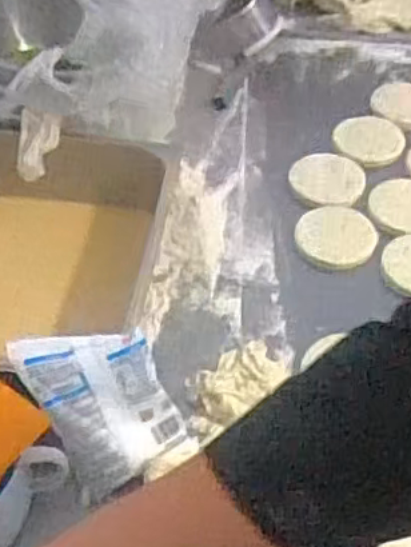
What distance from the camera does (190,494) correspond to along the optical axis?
386 mm

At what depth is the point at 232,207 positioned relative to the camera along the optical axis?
3.262ft

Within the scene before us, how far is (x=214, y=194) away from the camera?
100.2cm

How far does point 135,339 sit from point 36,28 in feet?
1.642

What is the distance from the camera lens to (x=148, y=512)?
1.259ft

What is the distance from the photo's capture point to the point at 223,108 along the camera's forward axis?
1109 mm

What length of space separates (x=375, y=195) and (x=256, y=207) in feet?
0.505

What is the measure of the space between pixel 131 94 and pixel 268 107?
264 millimetres

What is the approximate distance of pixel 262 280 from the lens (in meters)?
0.907

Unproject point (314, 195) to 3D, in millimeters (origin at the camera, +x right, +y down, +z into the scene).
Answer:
(138, -98, 965)

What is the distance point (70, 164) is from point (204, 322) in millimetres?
241

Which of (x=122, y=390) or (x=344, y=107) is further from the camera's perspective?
(x=344, y=107)

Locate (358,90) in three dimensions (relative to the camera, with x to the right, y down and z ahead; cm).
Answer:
(23.8, -28.5, 119.2)

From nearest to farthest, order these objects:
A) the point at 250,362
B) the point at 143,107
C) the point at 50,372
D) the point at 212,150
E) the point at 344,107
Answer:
the point at 50,372 → the point at 250,362 → the point at 143,107 → the point at 212,150 → the point at 344,107

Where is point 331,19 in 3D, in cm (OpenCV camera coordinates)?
(20.2, -40.3, 123.0)

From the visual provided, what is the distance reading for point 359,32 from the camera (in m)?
1.244

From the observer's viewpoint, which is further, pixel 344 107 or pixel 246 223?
pixel 344 107

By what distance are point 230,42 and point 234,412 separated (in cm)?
62.3

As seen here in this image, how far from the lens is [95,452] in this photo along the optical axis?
69.2 cm

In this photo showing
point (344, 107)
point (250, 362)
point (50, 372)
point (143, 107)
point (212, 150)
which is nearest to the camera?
point (50, 372)

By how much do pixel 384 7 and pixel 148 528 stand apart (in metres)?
1.121

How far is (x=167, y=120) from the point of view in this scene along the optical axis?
3.377 feet
